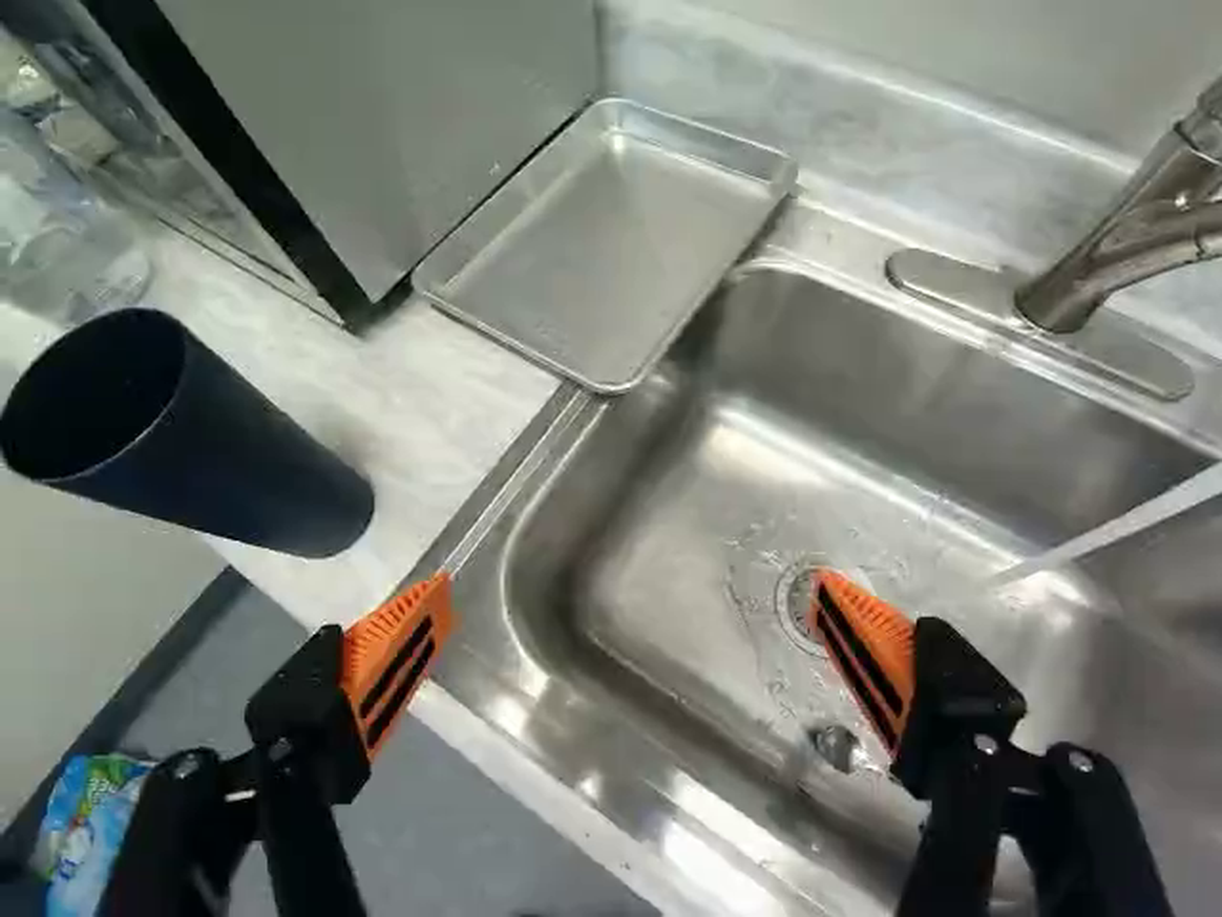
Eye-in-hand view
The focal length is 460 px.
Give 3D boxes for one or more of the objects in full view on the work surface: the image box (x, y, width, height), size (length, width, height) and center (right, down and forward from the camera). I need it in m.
- metal baking tray: [414, 99, 382, 295], [0.323, 0.230, 0.017], [0.003, -0.223, 0.446] m

